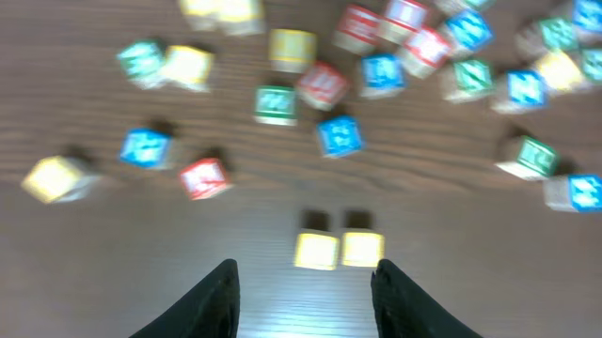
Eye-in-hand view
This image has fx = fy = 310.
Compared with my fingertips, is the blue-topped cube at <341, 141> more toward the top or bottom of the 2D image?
The blue-topped cube at <341, 141> is closer to the top edge than the fingertips.
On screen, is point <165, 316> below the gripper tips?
Yes.
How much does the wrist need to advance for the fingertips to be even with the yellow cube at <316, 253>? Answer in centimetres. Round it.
Around 14 centimetres to go.
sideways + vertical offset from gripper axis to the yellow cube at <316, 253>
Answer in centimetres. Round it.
Shift 1 centimetre right and 12 centimetres down.
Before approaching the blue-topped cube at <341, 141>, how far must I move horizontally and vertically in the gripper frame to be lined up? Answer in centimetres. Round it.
It's 4 centimetres right and 3 centimetres down.
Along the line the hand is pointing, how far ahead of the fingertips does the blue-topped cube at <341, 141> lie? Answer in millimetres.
The blue-topped cube at <341, 141>: 193 millimetres.
